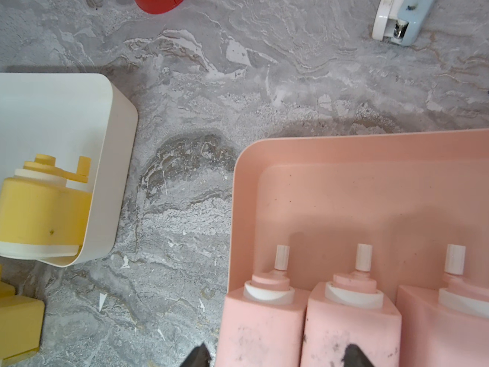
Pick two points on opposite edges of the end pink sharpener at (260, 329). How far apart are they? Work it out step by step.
Real size ≈ 5.1 cm
Edges: (220, 325), (302, 335)
Size in pixels = √((302 − 220)² + (335 − 325)²) = 83 px
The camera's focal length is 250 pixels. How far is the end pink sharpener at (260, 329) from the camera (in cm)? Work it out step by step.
Depth = focal length × real size ÷ size in pixels = 250 × 5.1 ÷ 83 = 15.4 cm
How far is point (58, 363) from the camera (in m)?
0.29
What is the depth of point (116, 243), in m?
0.28
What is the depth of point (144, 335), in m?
0.26
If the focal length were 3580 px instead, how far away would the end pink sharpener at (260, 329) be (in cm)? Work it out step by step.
Depth = focal length × real size ÷ size in pixels = 3580 × 5.1 ÷ 83 = 220.0 cm
